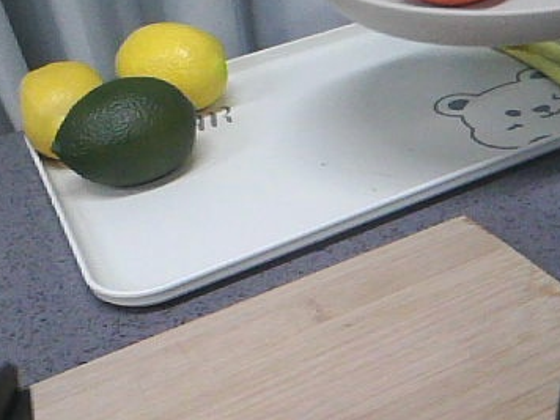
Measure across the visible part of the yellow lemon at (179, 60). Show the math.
True size ≈ 7.5 cm
Edges: (126, 38), (226, 80)
Size in the image = sqrt((226 - 126)^2 + (80 - 38)^2) = 108 px
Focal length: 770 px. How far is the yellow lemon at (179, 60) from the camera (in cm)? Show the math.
Depth = focal length * true size / size in the image = 770 * 7.5 / 108 = 53.5 cm
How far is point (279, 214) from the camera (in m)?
0.434
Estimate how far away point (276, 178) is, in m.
0.470
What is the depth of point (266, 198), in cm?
45.0
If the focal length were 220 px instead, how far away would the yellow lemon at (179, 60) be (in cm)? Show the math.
Depth = focal length * true size / size in the image = 220 * 7.5 / 108 = 15.3 cm
